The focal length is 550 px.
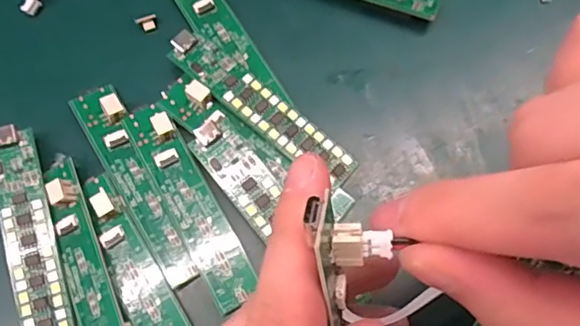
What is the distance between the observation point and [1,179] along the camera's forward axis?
20.1cm

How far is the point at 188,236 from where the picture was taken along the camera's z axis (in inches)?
7.78

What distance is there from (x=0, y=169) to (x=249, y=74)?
9.9 cm

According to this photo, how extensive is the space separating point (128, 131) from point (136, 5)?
5.7cm

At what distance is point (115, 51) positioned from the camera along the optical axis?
0.22 m

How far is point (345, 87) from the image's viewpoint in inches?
8.60

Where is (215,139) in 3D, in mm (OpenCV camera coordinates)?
(-28, -9, 203)

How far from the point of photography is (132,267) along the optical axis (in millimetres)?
196

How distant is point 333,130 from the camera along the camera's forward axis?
21.4 cm

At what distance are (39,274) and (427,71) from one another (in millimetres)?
164

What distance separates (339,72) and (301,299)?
0.414 feet

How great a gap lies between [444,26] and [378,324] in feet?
0.46

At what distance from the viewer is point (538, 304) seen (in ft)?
0.37

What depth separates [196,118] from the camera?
0.21m

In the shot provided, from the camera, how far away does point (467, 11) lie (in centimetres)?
22.3

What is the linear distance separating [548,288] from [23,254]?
6.68 inches

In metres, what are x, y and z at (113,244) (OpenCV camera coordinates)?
(-0.063, 0.029, 0.197)

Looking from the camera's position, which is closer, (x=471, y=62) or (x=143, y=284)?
(x=143, y=284)

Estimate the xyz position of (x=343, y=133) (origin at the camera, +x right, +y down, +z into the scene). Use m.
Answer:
(0.021, -0.012, 0.213)

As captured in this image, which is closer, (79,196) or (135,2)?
(79,196)
